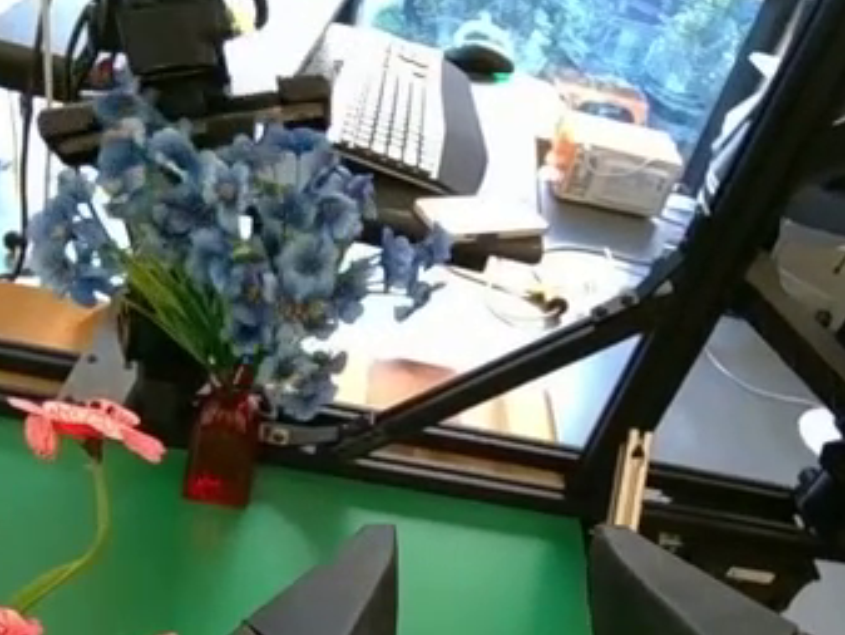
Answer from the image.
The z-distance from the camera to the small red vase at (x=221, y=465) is 615 mm.
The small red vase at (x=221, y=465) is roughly 48 mm across.
